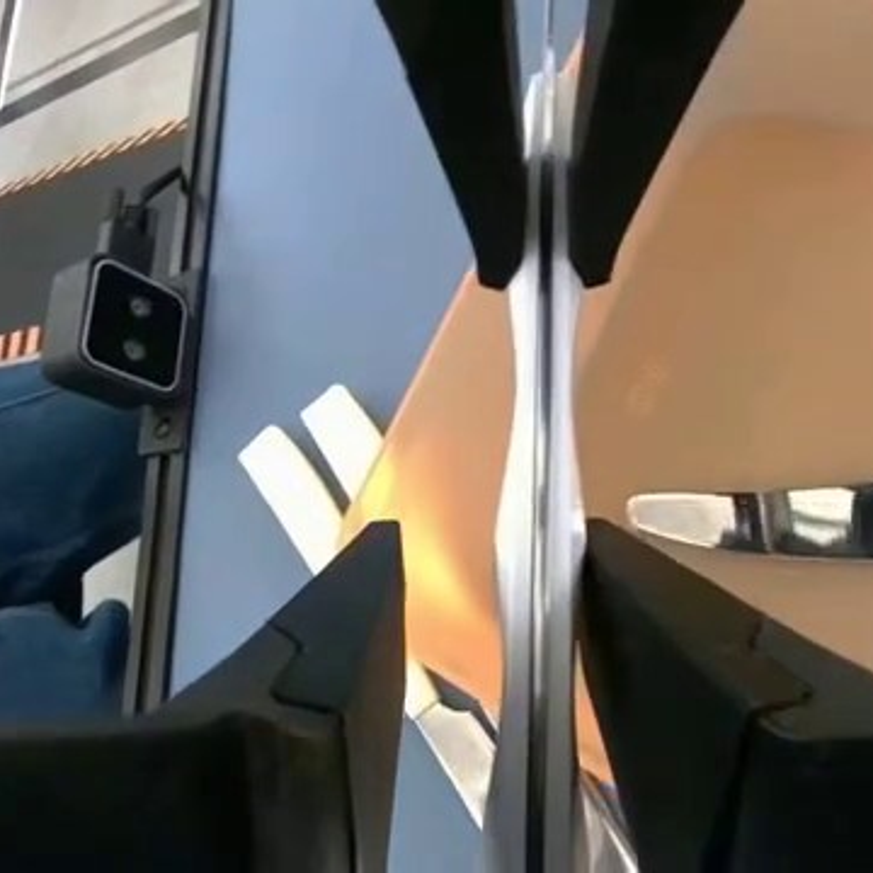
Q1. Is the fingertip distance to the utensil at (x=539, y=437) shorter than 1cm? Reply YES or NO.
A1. NO

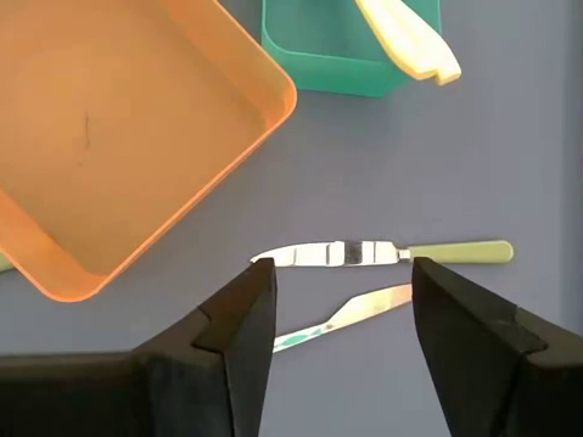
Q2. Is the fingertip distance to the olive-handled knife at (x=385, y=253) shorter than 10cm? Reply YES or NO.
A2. NO

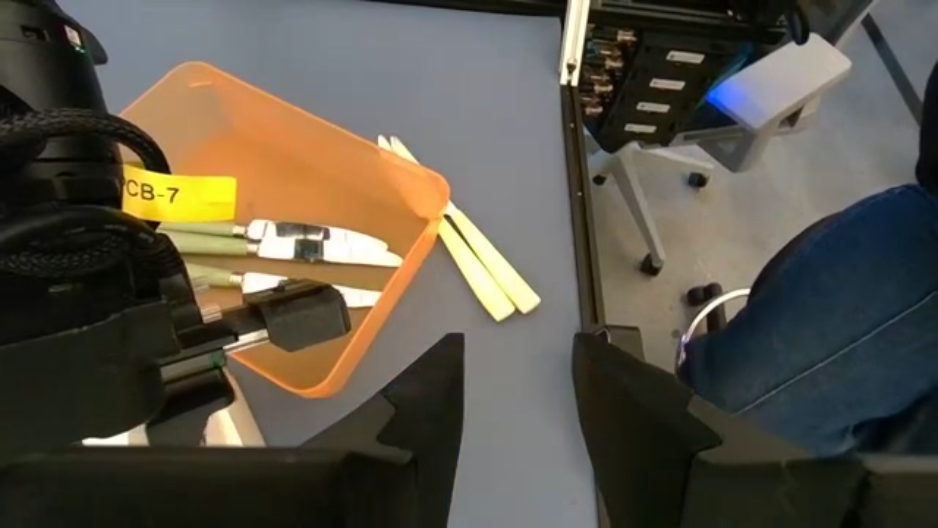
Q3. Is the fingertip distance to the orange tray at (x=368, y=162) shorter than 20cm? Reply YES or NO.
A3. NO

